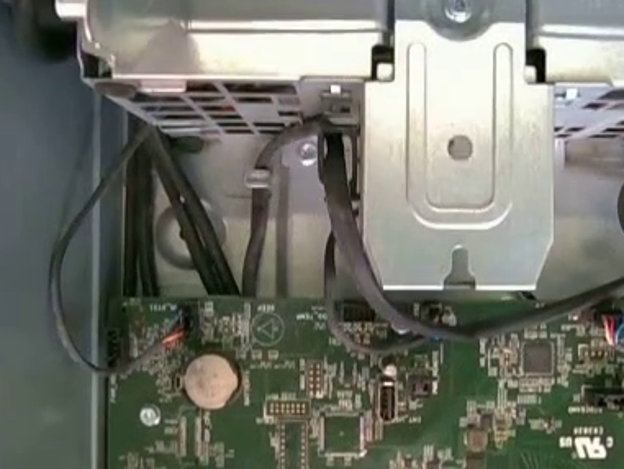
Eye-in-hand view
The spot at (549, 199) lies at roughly 16.2 centimeters from the camera.
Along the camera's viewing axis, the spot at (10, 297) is 18.8 centimeters out.
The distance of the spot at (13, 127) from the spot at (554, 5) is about 15.2 centimeters.
